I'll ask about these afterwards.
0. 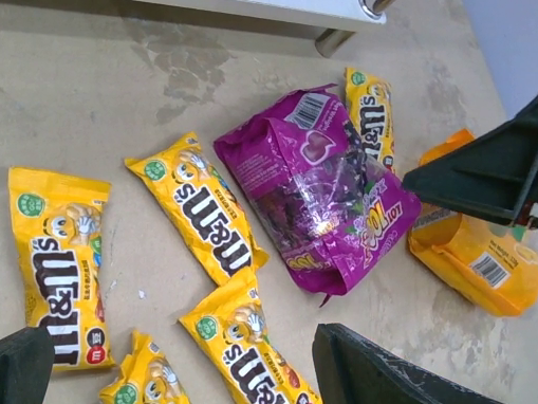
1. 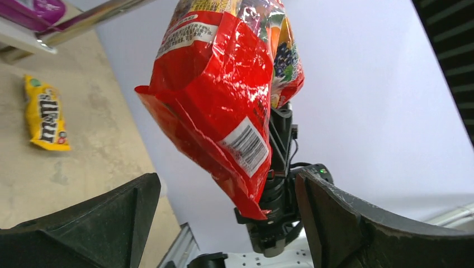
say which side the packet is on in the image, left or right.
left
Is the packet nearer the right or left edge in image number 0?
left
